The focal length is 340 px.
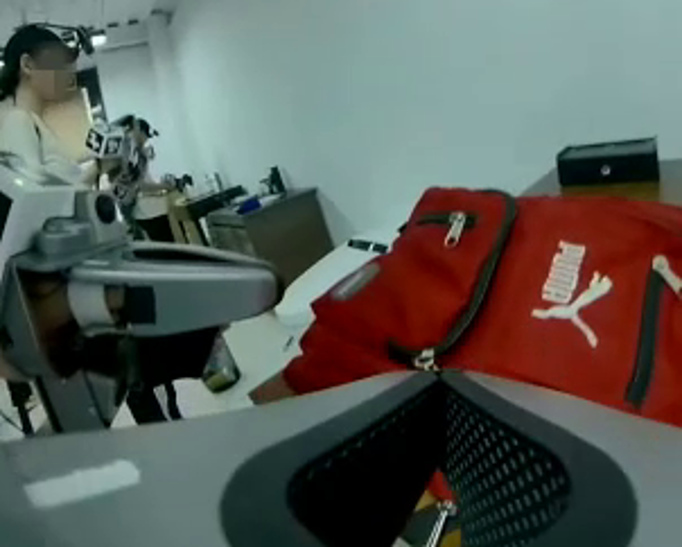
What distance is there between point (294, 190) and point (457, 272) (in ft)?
6.55

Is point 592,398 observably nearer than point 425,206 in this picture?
Yes

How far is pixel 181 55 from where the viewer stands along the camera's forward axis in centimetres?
308.2

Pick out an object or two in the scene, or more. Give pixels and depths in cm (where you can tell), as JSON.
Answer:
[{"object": "strap buckle", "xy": [439, 511]}, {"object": "bag", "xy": [671, 299], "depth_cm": 18.4}]

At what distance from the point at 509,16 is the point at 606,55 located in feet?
1.05

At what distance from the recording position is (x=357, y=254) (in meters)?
1.47

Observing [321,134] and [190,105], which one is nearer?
[321,134]

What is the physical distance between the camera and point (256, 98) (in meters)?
2.15

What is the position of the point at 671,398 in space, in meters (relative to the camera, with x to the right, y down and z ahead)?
(0.197, 0.092, 0.148)

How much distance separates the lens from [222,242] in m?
2.43

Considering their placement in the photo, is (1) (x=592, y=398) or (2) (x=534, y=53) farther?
(2) (x=534, y=53)

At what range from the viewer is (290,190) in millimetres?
2207

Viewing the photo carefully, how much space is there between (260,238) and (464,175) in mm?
1190

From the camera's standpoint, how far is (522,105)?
0.85 meters

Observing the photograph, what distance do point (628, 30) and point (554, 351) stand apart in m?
0.91

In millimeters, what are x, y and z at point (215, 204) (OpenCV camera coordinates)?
(-1113, -571, 3021)

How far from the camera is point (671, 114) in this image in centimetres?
52.2

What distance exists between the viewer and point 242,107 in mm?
2374
